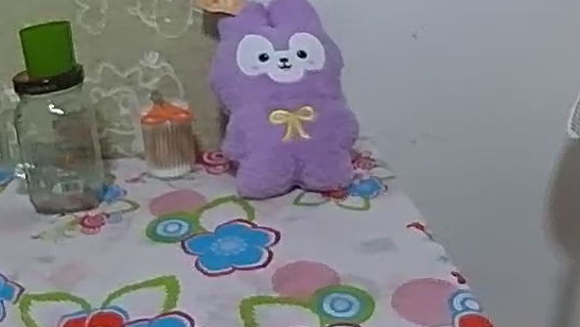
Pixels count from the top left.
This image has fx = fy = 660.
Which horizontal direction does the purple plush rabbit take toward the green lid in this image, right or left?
Left
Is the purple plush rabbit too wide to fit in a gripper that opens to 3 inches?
Yes
